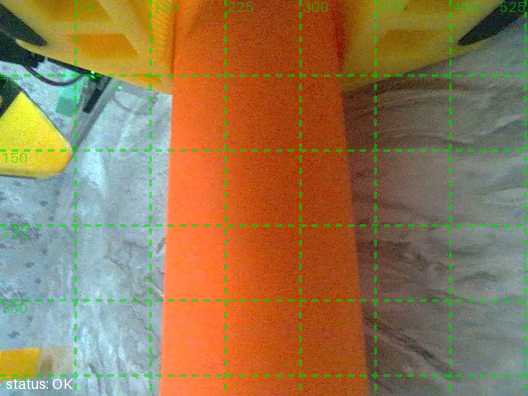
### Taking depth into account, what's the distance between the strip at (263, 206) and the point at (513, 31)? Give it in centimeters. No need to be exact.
6 cm

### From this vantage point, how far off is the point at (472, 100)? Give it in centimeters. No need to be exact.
7 cm

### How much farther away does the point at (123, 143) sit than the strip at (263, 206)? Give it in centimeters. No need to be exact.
23 cm

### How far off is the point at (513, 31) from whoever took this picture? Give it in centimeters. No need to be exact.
6 cm

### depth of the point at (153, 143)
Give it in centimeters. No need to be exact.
22 cm

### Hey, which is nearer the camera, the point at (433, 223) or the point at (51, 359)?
the point at (433, 223)

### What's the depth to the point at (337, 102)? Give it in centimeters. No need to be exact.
6 cm

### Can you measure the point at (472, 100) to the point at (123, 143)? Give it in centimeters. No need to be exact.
27 cm

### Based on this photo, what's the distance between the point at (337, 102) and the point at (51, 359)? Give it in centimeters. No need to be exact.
39 cm

